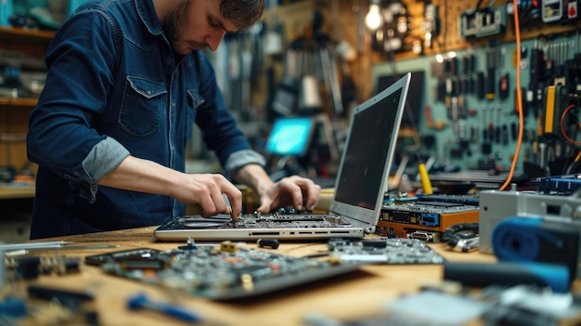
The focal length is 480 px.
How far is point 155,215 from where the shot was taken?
1.56 meters

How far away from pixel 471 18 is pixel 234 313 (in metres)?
2.57

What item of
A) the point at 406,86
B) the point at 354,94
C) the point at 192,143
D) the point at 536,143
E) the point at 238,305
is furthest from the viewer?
the point at 192,143

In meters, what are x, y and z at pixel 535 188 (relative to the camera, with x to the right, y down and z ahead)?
(0.76, 0.08, 1.50)

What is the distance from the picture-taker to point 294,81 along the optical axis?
4.00m

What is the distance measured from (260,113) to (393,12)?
1.74 m

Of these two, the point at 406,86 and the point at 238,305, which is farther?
the point at 406,86

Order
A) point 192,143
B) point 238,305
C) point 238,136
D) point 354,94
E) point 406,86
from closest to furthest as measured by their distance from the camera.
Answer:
point 238,305 → point 406,86 → point 238,136 → point 354,94 → point 192,143

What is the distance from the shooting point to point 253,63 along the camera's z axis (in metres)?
4.66

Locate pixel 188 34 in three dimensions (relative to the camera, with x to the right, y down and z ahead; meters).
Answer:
(-0.33, -0.42, 1.56)

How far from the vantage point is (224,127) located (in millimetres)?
1989

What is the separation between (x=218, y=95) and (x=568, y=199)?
145 cm

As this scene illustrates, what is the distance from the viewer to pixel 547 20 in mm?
2271

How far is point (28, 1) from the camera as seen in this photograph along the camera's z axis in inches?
138

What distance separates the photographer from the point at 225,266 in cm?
78

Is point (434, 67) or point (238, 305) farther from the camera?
point (434, 67)

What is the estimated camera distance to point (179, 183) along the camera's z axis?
3.70 ft

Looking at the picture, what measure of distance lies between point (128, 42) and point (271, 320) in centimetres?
114

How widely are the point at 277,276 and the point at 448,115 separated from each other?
249cm

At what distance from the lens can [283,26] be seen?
4500 millimetres

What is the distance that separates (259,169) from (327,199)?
0.29 metres

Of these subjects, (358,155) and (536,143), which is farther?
(536,143)

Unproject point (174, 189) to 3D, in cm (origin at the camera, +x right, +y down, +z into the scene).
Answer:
(-27, 6, 113)
